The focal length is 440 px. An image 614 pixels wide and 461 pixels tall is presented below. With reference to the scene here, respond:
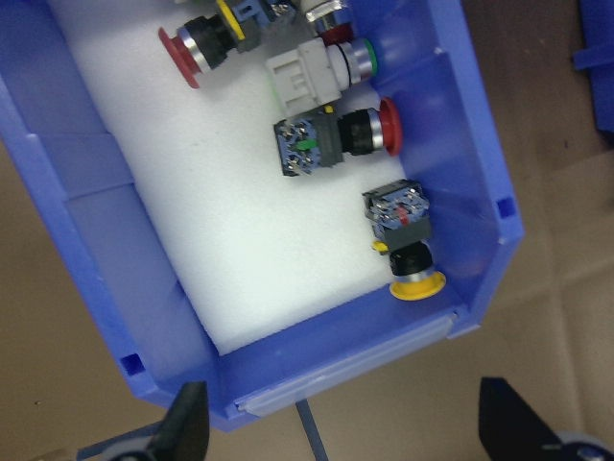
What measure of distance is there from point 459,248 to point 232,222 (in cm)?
15.0

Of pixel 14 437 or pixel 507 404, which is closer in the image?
pixel 507 404

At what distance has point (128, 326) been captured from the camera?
0.666 feet

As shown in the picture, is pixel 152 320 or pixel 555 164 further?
pixel 555 164

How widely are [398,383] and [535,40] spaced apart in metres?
0.296

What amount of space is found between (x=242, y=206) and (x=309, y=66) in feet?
0.338

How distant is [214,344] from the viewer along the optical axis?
32.4cm

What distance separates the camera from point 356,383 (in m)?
0.374

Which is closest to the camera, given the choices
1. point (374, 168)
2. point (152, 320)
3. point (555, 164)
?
point (152, 320)

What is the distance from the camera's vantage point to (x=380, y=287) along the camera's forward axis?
334mm

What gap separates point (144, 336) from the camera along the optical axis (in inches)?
8.55

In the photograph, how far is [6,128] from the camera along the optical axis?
0.574 ft

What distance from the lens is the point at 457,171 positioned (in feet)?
0.766

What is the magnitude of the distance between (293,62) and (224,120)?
60 millimetres

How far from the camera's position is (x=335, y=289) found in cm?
33.0

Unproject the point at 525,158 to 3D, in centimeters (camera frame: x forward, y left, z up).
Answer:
(35.6, -17.2, 5.7)

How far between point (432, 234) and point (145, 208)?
0.196 metres

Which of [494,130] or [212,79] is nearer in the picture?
[494,130]

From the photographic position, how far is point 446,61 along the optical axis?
20.0cm

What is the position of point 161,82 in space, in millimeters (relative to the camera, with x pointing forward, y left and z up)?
(283, 95, 94)

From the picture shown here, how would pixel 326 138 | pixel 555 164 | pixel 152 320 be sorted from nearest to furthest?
pixel 152 320 → pixel 326 138 → pixel 555 164

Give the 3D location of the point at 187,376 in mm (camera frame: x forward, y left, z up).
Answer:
(255, 71, -84)

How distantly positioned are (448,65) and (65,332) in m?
0.316
